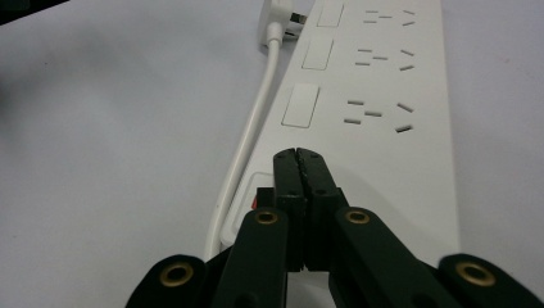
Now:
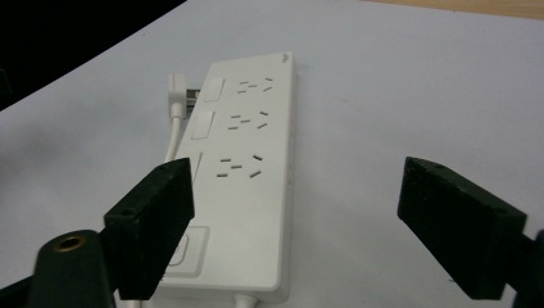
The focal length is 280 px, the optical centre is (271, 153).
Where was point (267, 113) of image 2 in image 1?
[412, 53]
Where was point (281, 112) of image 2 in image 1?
[433, 55]
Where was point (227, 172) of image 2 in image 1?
[361, 119]
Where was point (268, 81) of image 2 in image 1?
[409, 14]
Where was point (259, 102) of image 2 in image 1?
[398, 37]
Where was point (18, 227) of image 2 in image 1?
[67, 137]
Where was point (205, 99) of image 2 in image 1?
[319, 23]
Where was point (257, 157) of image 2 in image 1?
[404, 106]
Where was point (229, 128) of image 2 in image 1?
[356, 64]
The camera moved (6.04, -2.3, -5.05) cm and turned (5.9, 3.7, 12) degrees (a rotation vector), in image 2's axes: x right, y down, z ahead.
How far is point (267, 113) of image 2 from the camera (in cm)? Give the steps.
In image 1: (412, 53)
Lens distortion: small
Corrected for the turn = (412, 53) rotated by (-5.9, -3.7, -12) degrees = (367, 63)
Disparity in x = 367 - 267 = 100 px
Pixels from centre = 367 - 271 = 96 px
Depth = (focal length * move right - pixels from centre * move ahead) / disparity = (280 * 6.04 - 96 * (-5.05)) / 100 = (1691.2 - (-484.8)) / 100 = 2176 / 100 = 21.8 cm
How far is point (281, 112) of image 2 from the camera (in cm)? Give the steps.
In image 1: (433, 55)
Lens distortion: small
Corrected for the turn = (433, 55) rotated by (-5.9, -3.7, -12) degrees = (386, 61)
Disparity in x = 386 - 281 = 105 px
Pixels from centre = 386 - 271 = 115 px
Depth = (focal length * move right - pixels from centre * move ahead) / disparity = (280 * 6.04 - 115 * (-5.05)) / 105 = (1691.2 - (-580.75)) / 105 = 2271.95 / 105 = 21.6 cm
